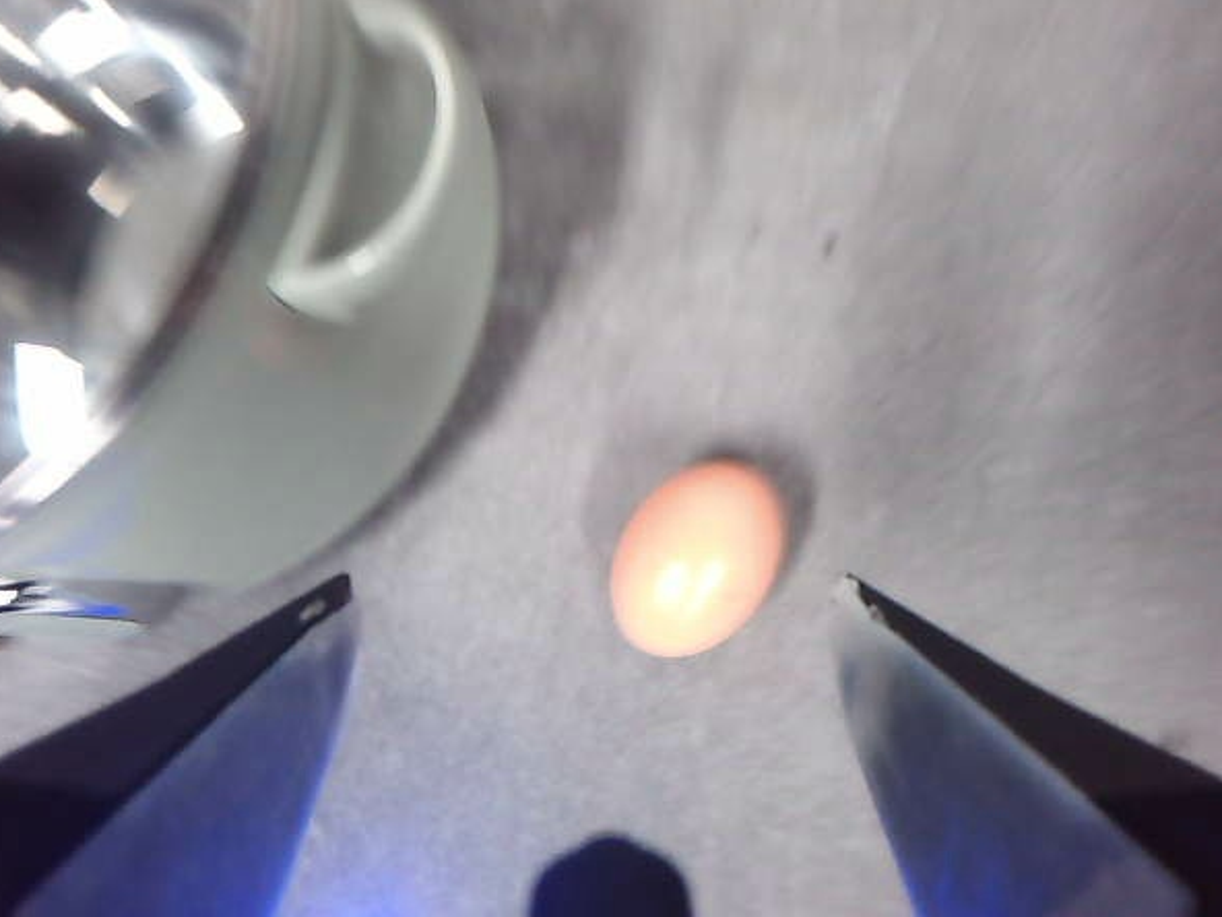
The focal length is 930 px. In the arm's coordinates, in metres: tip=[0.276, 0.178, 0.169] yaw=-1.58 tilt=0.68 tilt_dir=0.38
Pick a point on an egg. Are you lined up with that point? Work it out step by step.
Egg: pixel (700, 550)
Going straight down, the gripper lands at: (745, 632)
Error right in the image ≈ -0.006 m
Error up in the image ≈ 0.021 m
Image right, in the arm's axes = (cos(yaw), sin(yaw)) = (cos(-1.58), sin(-1.58)) = (-0.009, -1.000)
Image up, in the arm's axes = (-sin(yaw), cos(yaw)) = (1.000, -0.009)
Move = error right × image right + error up × image up = -0.006 × (-0.009, -1.000) + 0.021 × (1.000, -0.009) = (0.021, 0.006) m
Goal = tip + move = (0.276, 0.178) + (0.021, 0.006) = (0.297, 0.184) m
Distance to move = √(0.021² + 0.006²) = 0.022 m
Lined up (within 0.02 m)? 0.022 ≥ 0.02, so no
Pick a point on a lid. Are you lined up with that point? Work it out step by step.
Lid: pixel (95, 58)
Going straight down, the gripper lands at: (745, 632)
Error right in the image ≈ -0.207 m
Error up in the image ≈ 0.189 m
Image right, in the arm's axes = (cos(yaw), sin(yaw)) = (cos(-1.58), sin(-1.58)) = (-0.009, -1.000)
Image up, in the arm's axes = (-sin(yaw), cos(yaw)) = (1.000, -0.009)
Move = error right × image right + error up × image up = -0.207 × (-0.009, -1.000) + 0.189 × (1.000, -0.009) = (0.191, 0.205) m
Goal = tip + move = (0.276, 0.178) + (0.191, 0.205) = (0.467, 0.383) m
Distance to move = √(0.191² + 0.205²) = 0.280 m
Lined up (within 0.02 m)? 0.280 ≥ 0.02, so no
